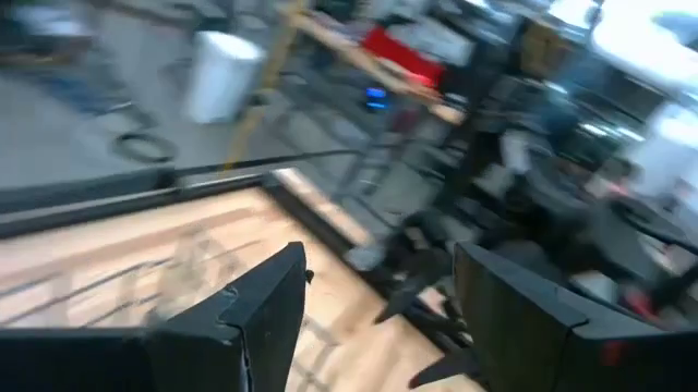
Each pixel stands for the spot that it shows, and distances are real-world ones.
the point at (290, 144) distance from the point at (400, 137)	99.7 centimetres
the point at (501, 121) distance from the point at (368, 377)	46.3 centimetres
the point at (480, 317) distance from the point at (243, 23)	376.1 centimetres
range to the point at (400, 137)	301.9 centimetres
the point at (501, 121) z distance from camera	55.3 centimetres
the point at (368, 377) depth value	57.5 centimetres
